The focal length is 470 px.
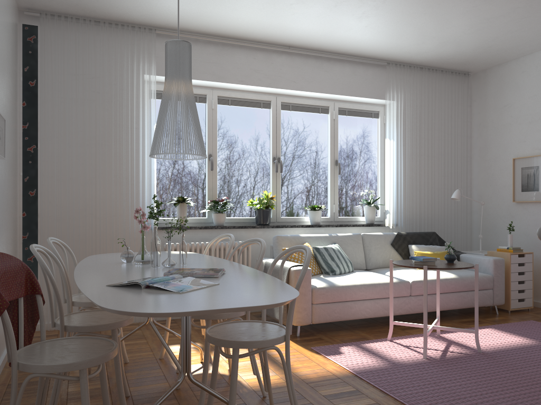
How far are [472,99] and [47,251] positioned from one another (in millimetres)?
5588

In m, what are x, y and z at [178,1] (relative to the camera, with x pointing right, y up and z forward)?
(-0.47, 1.08, 2.41)

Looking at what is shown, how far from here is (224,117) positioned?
521cm

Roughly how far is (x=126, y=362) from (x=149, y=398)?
71cm

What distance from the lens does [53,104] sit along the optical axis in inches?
168

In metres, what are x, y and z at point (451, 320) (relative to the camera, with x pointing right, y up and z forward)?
(1.80, -1.10, 4.65)

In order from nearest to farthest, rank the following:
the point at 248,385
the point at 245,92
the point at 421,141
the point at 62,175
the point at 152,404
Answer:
the point at 152,404
the point at 248,385
the point at 62,175
the point at 245,92
the point at 421,141

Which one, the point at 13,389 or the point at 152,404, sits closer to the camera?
the point at 13,389

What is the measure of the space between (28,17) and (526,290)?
5676 millimetres

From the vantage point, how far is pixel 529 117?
542 centimetres

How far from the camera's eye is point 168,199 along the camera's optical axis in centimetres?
498

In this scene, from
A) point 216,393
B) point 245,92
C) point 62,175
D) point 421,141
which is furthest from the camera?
point 421,141

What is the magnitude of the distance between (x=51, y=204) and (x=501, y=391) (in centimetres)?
384

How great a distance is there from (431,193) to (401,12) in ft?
7.86

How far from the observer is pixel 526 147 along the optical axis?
17.9 ft

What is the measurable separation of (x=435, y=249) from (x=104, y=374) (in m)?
4.08

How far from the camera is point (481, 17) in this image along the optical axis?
4.37 metres

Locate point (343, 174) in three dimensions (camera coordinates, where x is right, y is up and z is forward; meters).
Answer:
(0.90, 0.44, 5.78)

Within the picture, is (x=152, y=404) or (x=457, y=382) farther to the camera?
(x=457, y=382)

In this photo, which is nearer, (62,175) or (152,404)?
(152,404)

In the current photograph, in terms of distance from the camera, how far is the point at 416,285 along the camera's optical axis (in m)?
4.47

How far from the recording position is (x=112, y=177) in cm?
446

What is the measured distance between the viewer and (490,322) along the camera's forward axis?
15.0 ft
